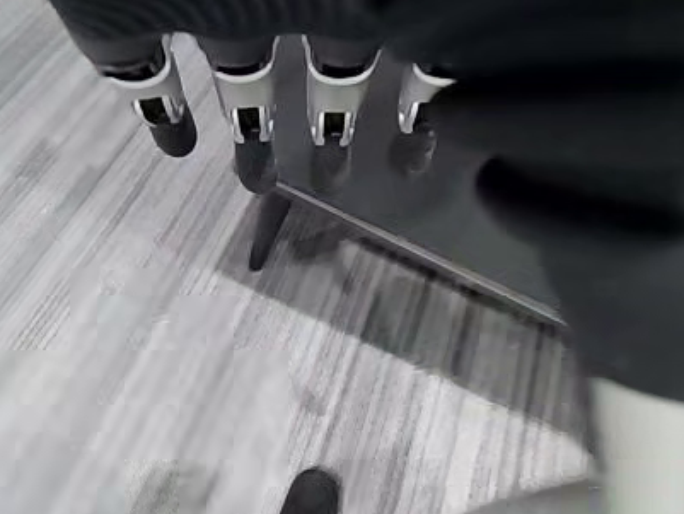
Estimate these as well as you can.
- depth at pixel [263, 251]: 703 mm
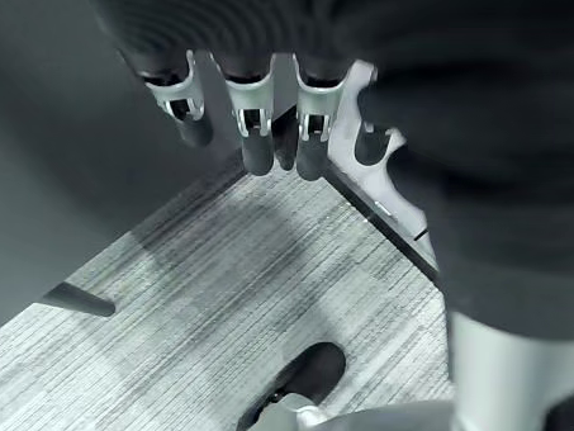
- depth at pixel [252, 184]: 672 mm
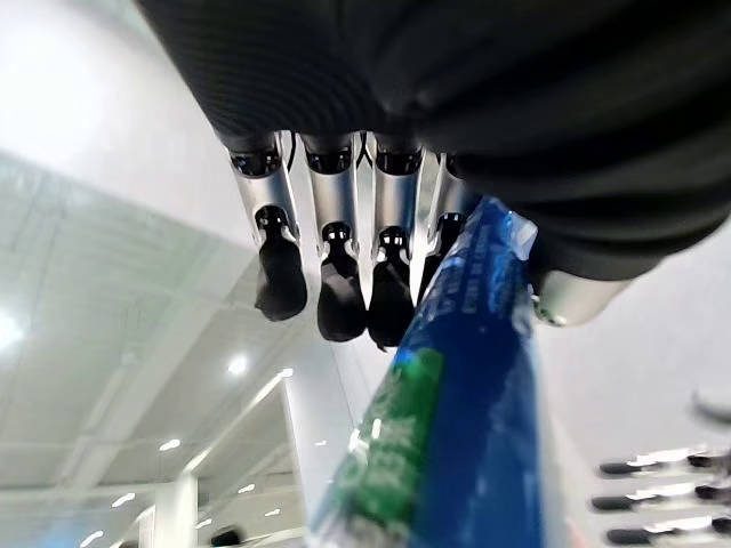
- depth at pixel [224, 106]: 81 mm
